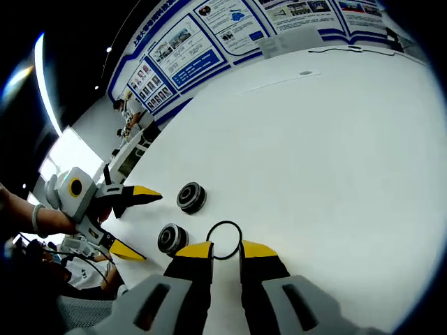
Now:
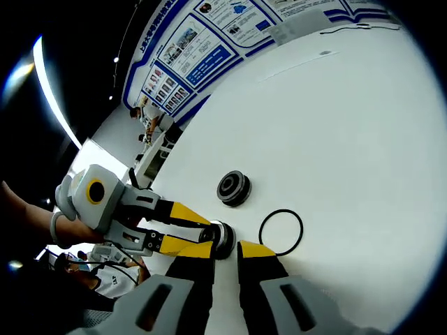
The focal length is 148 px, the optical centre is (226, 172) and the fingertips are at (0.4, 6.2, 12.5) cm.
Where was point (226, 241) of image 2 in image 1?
[180, 242]
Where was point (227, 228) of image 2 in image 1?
[181, 232]
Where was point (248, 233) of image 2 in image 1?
[198, 238]
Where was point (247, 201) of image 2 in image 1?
[202, 209]
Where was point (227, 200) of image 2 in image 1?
[184, 207]
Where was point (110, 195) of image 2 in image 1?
[86, 191]
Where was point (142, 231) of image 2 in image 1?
[102, 231]
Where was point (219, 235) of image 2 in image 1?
[174, 237]
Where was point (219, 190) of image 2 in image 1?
[179, 198]
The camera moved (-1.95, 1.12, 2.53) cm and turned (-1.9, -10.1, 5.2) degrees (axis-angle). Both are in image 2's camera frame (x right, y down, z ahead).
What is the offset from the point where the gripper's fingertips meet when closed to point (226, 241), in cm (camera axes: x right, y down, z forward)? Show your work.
In image 1: (180, 242)
Lens distortion: too large to triangulate
Depth by eye ≈ 13.7 cm
Right of the camera ≈ 0.1 cm
Down from the camera ≈ 6.9 cm
Offset = (right, down, depth) − fingertips = (0.1, 6.9, 13.7) − (0.4, 6.2, 12.5) = (-0.3, 0.7, 1.2) cm
Between the fingers? maybe
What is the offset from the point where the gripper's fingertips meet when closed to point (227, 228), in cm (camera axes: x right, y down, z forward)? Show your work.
In image 1: (181, 232)
Lens distortion: too large to triangulate
Depth by eye ≈ 14.7 cm
Right of the camera ≈ 0.1 cm
Down from the camera ≈ 5.9 cm
Offset = (right, down, depth) − fingertips = (0.1, 5.9, 14.7) − (0.4, 6.2, 12.5) = (-0.3, -0.3, 2.2) cm
Between the fingers? no
